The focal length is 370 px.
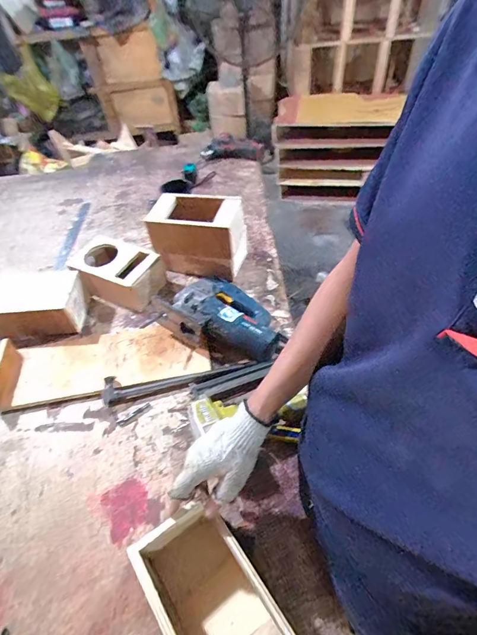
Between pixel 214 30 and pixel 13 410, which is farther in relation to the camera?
pixel 214 30

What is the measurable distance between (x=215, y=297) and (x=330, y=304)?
0.326 m

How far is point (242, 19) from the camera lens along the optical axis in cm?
170.9

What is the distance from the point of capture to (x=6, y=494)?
60.7 cm

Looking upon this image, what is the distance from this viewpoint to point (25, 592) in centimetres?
51.8

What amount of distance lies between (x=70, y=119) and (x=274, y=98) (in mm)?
1248

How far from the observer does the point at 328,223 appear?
201.3 centimetres

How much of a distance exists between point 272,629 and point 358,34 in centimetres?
234.6

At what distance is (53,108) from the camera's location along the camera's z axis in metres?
2.258

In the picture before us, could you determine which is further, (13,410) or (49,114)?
(49,114)

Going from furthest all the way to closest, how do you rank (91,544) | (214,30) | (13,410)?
(214,30)
(13,410)
(91,544)

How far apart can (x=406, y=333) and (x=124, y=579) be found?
0.517 m

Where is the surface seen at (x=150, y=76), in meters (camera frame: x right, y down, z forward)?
(-0.542, -1.494, 2.281)

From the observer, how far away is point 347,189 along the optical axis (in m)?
1.871

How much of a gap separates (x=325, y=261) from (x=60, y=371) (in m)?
1.465

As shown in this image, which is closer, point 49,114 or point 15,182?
point 15,182

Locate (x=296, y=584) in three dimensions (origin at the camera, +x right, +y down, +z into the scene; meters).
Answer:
(0.079, 0.363, 0.501)

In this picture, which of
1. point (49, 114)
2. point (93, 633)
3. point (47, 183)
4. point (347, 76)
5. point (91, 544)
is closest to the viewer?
point (93, 633)

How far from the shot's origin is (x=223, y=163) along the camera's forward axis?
46.84 inches

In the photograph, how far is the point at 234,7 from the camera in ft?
5.429

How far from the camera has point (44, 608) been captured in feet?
1.652

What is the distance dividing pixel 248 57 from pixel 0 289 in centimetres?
173.8

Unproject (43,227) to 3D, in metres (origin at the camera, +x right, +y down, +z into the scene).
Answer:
(-0.588, -0.270, 1.107)
